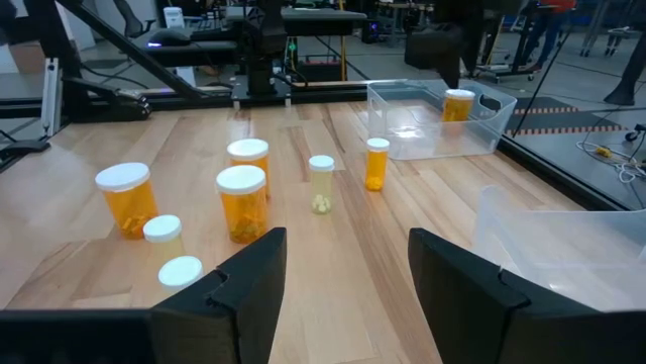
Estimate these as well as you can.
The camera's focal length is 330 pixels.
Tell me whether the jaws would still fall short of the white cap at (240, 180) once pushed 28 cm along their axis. No.
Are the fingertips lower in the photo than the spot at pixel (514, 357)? No.
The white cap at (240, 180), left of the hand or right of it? Left.
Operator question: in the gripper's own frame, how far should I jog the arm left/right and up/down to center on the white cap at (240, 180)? Left 8.6 cm, down 4.8 cm.
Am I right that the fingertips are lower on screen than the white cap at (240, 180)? Yes.
